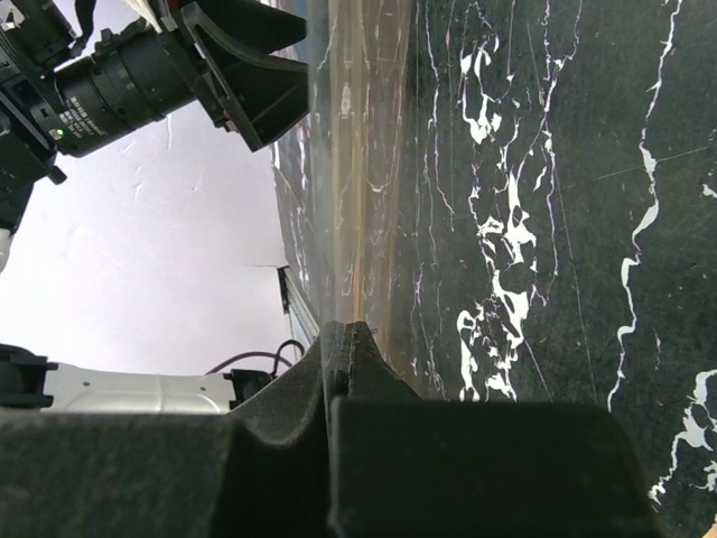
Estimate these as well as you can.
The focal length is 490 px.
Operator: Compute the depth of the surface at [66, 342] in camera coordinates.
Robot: 81.9 centimeters
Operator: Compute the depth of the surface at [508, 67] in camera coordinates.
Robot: 19.3 centimeters
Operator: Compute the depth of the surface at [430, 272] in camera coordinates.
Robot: 30.1 centimeters
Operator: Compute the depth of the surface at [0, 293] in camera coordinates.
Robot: 75.6 centimeters
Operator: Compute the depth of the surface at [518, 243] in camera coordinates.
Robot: 21.1 centimeters
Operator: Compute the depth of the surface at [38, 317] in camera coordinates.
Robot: 78.8 centimeters
